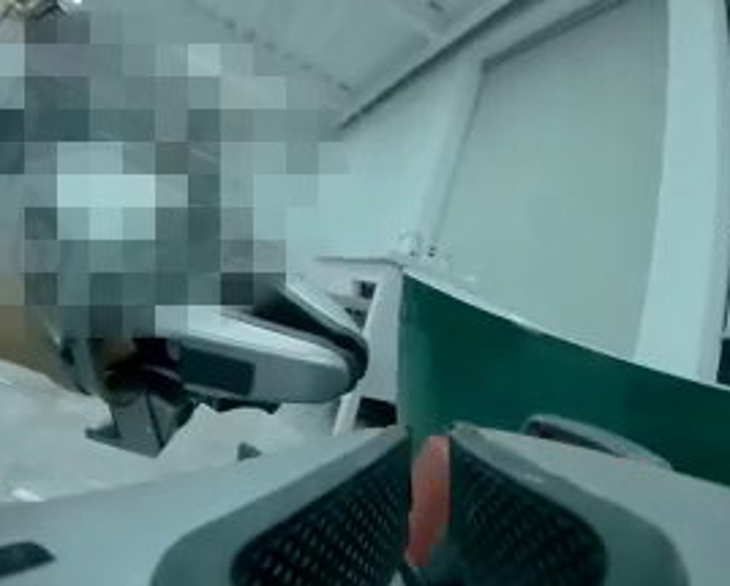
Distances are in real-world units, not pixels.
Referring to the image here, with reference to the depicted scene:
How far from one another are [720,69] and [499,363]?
1.393 metres

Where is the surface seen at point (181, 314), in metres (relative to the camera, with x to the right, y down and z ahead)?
(-0.088, 0.012, 0.197)

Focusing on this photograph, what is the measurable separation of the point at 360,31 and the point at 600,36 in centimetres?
228.4

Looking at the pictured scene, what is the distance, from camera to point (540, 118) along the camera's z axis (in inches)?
79.37

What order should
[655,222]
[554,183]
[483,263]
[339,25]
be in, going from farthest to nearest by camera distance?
[339,25] → [483,263] → [554,183] → [655,222]

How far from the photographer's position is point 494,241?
2.078 m

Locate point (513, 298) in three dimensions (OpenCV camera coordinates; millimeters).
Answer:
(691, 37, 1855)

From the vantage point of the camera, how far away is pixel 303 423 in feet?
5.651

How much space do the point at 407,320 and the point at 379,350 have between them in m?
0.778

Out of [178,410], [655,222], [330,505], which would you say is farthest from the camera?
[655,222]

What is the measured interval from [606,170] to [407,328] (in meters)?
1.285

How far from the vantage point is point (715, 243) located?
94.7 centimetres

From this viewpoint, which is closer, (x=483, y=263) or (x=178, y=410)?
(x=178, y=410)

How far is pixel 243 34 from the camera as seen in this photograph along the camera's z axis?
393.2 centimetres

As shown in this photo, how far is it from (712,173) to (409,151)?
226.2 centimetres

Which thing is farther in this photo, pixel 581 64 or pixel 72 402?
pixel 581 64

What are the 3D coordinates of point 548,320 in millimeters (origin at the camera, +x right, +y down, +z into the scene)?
(768, 131, 1636)

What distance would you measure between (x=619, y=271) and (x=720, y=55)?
925 mm

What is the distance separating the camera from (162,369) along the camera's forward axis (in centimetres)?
19.6

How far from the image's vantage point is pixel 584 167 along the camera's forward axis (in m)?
1.662

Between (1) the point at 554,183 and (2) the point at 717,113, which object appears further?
(1) the point at 554,183

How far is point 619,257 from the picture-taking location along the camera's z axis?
4.574 ft

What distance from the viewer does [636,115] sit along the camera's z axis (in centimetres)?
144.6
